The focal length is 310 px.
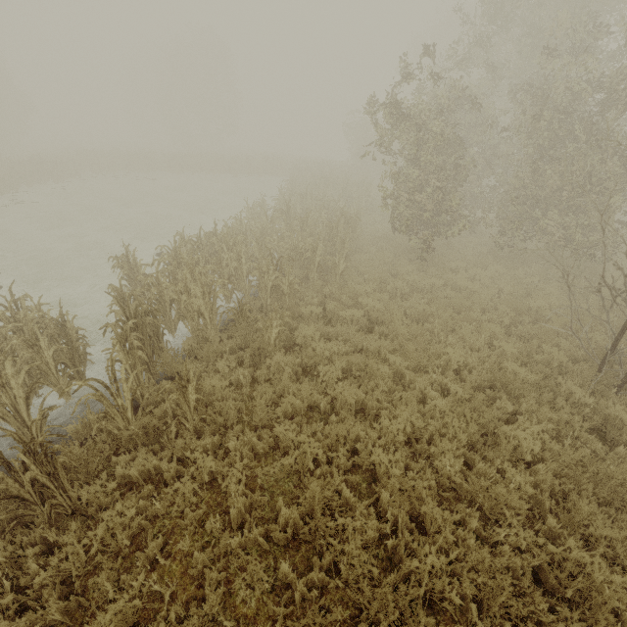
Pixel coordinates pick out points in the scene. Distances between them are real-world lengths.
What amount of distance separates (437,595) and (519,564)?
1.05m

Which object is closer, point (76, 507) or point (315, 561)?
point (315, 561)

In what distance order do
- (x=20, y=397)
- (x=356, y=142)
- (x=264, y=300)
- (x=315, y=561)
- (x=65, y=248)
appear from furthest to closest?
(x=356, y=142) > (x=65, y=248) > (x=264, y=300) > (x=20, y=397) > (x=315, y=561)

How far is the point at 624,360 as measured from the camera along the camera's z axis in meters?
7.23

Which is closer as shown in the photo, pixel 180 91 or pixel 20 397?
pixel 20 397

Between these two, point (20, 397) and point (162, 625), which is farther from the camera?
point (20, 397)

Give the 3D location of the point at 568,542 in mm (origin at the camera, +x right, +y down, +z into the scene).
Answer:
(2988, 2678, 3670)

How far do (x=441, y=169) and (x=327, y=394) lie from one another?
28.4ft

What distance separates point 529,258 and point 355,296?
797cm

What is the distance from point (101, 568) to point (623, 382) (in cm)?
929

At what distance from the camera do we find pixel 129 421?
494cm

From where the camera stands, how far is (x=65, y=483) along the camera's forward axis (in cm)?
404

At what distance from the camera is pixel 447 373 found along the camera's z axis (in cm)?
654

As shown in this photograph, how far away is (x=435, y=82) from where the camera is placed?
9.50 m

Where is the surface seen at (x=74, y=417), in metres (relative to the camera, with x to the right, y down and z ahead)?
(-4.38, 1.92, 5.76)

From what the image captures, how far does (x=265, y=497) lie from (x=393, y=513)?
5.71 ft

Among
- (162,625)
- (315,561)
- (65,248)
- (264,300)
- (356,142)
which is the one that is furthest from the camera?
(356,142)

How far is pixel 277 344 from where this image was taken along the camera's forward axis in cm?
746

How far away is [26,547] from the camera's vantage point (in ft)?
12.4

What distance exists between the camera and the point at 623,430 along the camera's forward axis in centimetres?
536

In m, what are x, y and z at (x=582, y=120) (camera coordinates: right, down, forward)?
(8.76, -6.27, 10.21)
